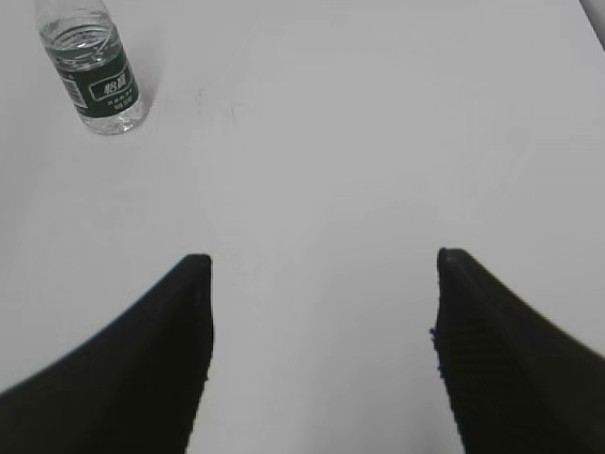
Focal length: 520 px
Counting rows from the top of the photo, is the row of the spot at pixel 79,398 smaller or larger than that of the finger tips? larger
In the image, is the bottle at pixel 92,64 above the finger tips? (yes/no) yes
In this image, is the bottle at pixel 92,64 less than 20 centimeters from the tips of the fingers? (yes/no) no
